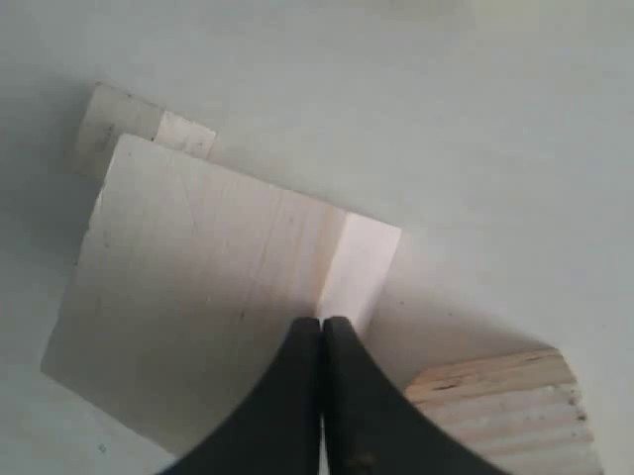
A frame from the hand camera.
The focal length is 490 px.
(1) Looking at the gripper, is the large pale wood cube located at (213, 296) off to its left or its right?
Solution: left
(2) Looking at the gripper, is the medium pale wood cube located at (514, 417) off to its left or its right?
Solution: right
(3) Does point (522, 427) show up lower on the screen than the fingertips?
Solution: yes
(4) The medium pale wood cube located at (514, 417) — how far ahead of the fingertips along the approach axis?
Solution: roughly 0.8cm
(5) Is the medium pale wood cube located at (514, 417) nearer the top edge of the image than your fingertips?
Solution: no
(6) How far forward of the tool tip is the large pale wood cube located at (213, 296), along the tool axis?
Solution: roughly 2.2cm
